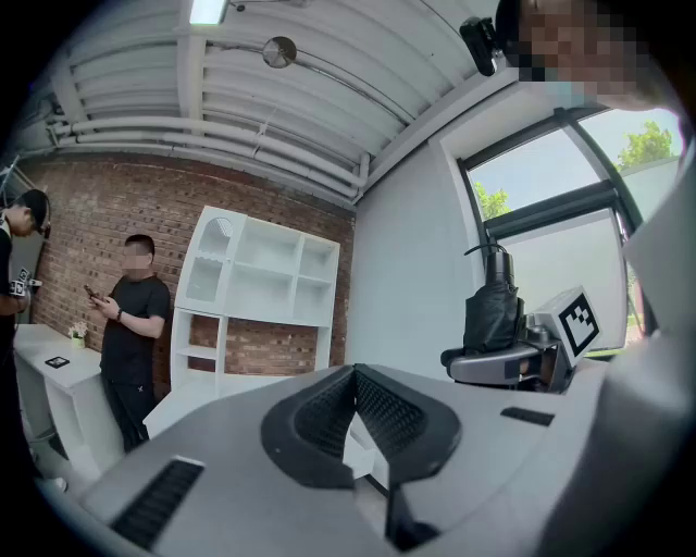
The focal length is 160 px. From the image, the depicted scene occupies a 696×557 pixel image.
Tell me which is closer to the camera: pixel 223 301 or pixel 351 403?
pixel 351 403

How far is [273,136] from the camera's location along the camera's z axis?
119.3cm

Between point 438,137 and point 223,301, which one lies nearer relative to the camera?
point 223,301

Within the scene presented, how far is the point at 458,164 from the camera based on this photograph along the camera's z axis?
39.22 inches

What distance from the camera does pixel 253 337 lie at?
1.110 metres

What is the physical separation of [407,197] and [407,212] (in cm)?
14.4

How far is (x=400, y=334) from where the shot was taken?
3.281 feet

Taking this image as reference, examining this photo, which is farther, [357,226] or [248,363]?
[357,226]

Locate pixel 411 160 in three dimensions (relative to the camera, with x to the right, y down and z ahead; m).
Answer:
(0.531, -1.031, 1.184)

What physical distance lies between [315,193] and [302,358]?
1.617m

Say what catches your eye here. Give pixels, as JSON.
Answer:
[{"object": "umbrella", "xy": [494, 316]}]

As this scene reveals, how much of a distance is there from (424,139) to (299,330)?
6.365ft

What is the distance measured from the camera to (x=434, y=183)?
0.965 m

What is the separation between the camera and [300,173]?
1.267 meters

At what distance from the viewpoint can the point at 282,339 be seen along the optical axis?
1.218m

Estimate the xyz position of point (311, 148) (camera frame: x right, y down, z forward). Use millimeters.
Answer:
(-389, -1330, 1377)

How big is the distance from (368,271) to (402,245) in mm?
408

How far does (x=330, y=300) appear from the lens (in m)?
1.171
